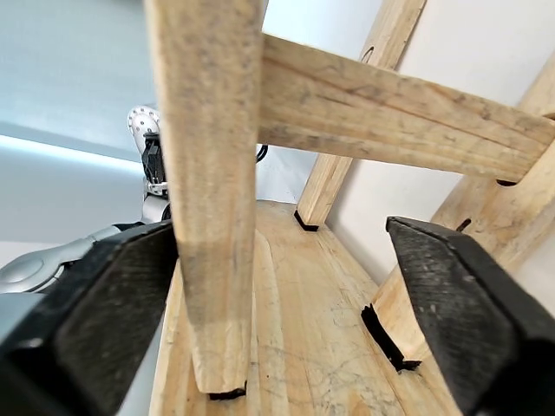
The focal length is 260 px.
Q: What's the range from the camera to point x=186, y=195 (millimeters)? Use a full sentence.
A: From the lens, point x=186, y=195 is about 66 millimetres away.
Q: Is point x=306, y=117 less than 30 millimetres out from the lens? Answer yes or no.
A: no
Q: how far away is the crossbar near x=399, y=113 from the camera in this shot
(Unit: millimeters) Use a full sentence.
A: Looking through the camera, the crossbar near x=399, y=113 is about 79 millimetres away.
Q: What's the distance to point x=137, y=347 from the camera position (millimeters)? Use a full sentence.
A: Point x=137, y=347 has a depth from the camera of 68 millimetres.
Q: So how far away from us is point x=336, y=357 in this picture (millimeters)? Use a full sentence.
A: In camera coordinates, point x=336, y=357 has a depth of 132 millimetres.
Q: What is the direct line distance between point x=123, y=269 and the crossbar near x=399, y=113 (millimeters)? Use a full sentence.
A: The segment joining point x=123, y=269 and the crossbar near x=399, y=113 has a length of 87 millimetres.
